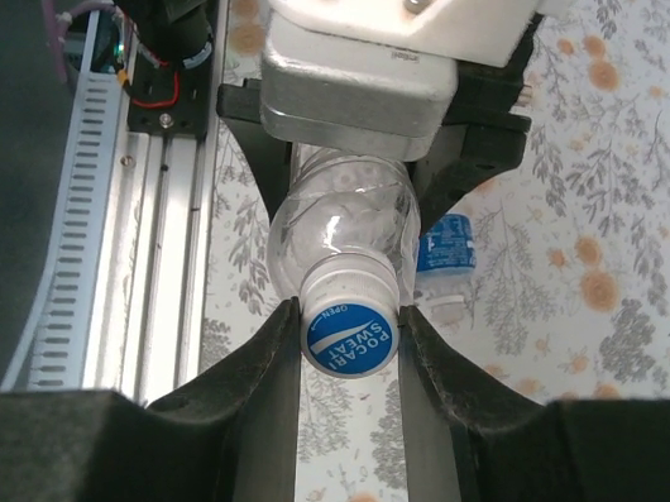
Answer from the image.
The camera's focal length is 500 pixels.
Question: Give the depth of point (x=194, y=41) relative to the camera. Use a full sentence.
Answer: Measured from the camera, point (x=194, y=41) is 45.5 cm away.

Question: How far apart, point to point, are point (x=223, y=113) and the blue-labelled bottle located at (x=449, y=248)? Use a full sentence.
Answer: A string stretched from point (x=223, y=113) to the blue-labelled bottle located at (x=449, y=248) would measure 28.3 cm.

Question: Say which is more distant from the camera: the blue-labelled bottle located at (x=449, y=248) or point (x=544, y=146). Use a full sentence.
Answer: Of the blue-labelled bottle located at (x=449, y=248) and point (x=544, y=146), the one with the larger depth is point (x=544, y=146).

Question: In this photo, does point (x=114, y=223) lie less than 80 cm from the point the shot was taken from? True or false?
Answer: True.

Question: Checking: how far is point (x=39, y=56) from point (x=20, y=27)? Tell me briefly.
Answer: Straight-line distance, point (x=39, y=56) to point (x=20, y=27): 3.6 cm.

